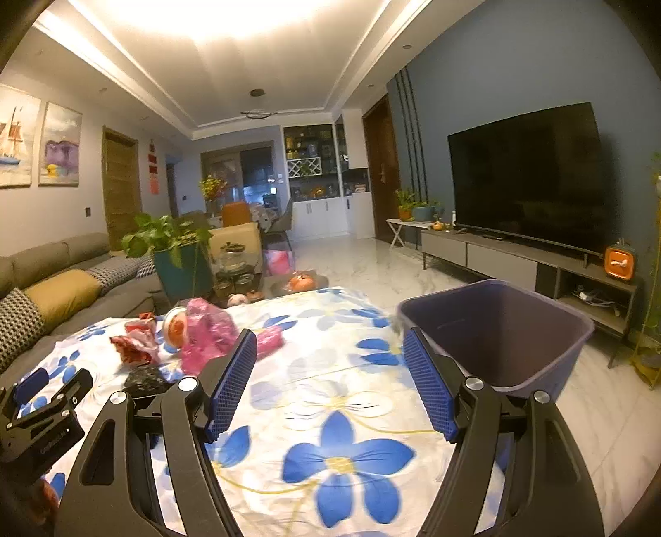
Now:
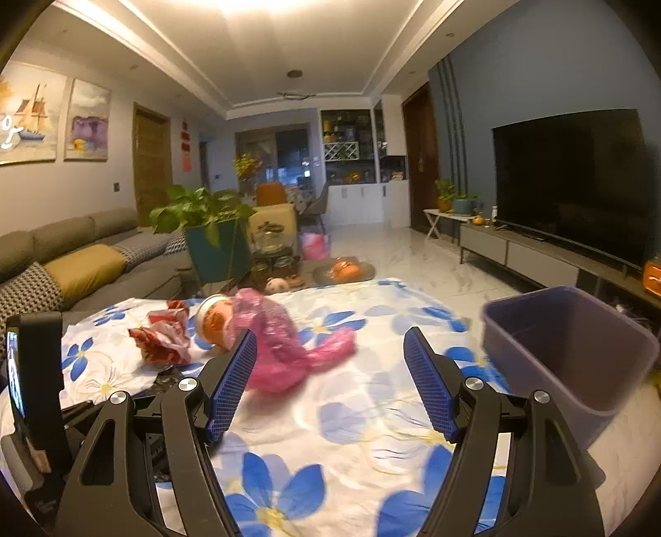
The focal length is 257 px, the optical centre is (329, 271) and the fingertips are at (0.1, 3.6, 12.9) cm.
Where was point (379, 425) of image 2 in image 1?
[290, 396]
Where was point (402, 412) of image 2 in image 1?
[310, 386]
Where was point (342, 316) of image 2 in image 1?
[279, 319]
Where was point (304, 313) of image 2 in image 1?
[252, 320]
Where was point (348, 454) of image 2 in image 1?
[267, 417]
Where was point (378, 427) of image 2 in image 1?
[289, 397]
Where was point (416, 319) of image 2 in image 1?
[340, 318]
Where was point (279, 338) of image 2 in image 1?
[221, 335]
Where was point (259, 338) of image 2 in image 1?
[206, 335]
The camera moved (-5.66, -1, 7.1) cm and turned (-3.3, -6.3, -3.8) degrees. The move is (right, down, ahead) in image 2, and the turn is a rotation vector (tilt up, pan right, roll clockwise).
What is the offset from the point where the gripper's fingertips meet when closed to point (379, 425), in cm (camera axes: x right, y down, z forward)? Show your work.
Same point in image 1: (290, 396)
Lens distortion: too large to triangulate
Estimated depth ≈ 16.5 cm
Right of the camera ≈ 3.7 cm
Down from the camera ≈ 11.6 cm
From the fingertips = (right, down, depth) - fingertips = (3.7, 11.6, 16.5) - (0.1, 3.6, 12.9) = (3.6, 8.0, 3.6) cm
If I closed now, would that point be between the fingertips? no
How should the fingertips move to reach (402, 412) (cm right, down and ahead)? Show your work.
Same point in image 1: (310, 386)
Lens distortion: too large to triangulate
Estimated depth ≈ 17.2 cm
Right of the camera ≈ 5.7 cm
Down from the camera ≈ 11.0 cm
From the fingertips = (right, down, depth) - fingertips = (5.7, 11.0, 17.2) - (0.1, 3.6, 12.9) = (5.6, 7.4, 4.3) cm
If I closed now, would that point be between the fingertips? no
